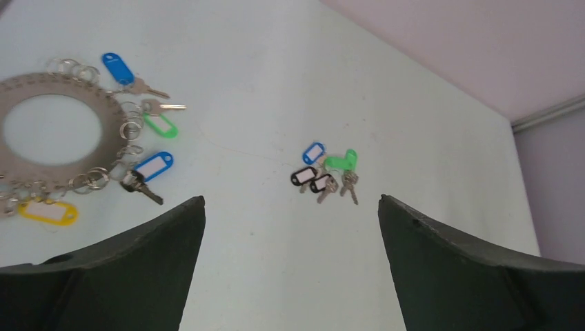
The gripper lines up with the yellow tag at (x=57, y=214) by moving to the left.
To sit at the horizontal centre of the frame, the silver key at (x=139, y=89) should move right.
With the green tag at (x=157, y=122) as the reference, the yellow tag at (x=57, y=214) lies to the left in the picture.
